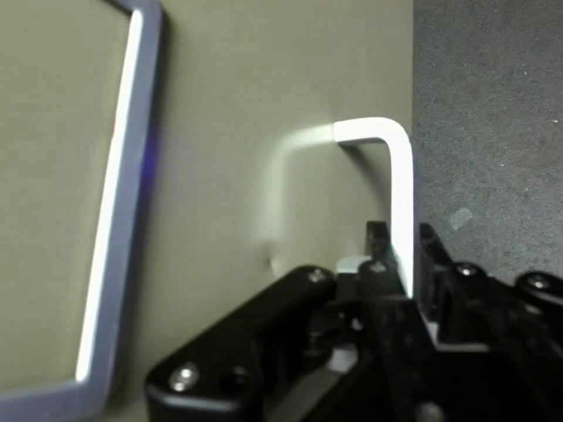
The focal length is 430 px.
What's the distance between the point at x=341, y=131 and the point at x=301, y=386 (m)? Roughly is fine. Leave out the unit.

0.11

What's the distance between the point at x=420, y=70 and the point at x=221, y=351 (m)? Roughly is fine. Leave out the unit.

1.46

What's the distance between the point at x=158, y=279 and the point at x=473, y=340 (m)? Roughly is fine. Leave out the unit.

0.08

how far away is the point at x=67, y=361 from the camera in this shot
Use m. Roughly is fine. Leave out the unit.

0.10

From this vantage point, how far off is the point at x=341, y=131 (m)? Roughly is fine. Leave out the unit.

0.18

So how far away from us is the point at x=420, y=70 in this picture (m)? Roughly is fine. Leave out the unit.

1.39

